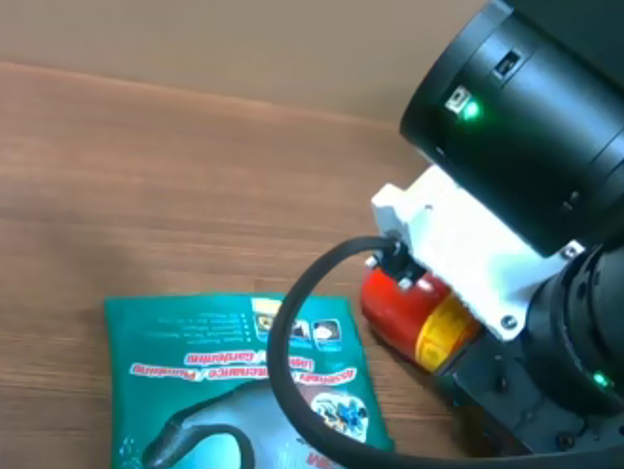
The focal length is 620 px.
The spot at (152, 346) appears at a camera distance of 298 mm.
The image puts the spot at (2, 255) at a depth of 350 mm.
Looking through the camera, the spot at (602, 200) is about 158 mm away.
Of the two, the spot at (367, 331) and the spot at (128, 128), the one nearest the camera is the spot at (367, 331).
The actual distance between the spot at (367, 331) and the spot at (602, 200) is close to 227 mm.
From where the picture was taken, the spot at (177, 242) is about 401 mm away.
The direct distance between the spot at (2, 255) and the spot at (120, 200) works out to 95 mm.
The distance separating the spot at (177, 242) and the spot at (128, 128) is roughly 156 mm.
